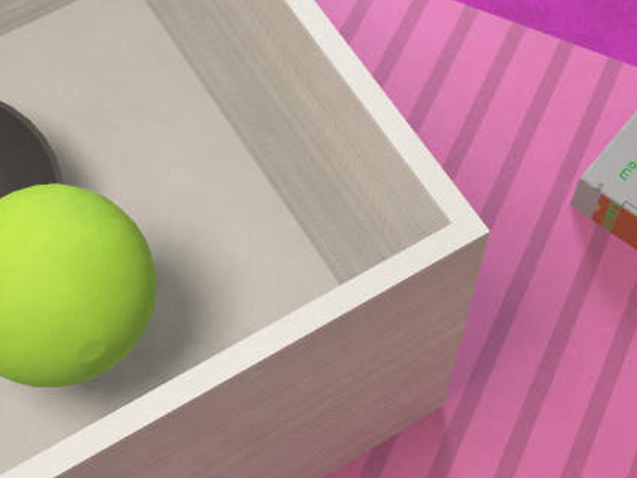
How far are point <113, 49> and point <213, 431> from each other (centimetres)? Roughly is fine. Approx. 29 cm
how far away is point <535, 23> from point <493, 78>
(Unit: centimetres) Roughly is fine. Approx. 112 cm
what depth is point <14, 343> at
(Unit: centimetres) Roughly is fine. Approx. 46 cm
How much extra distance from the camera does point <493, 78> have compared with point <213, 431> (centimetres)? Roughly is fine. Approx. 23 cm
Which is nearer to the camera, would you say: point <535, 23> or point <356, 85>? Point <356, 85>
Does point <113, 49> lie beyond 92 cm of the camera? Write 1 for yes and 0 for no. 0
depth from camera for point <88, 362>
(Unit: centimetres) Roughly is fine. Approx. 48 cm
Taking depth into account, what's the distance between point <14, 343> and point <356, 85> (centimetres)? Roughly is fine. Approx. 16 cm
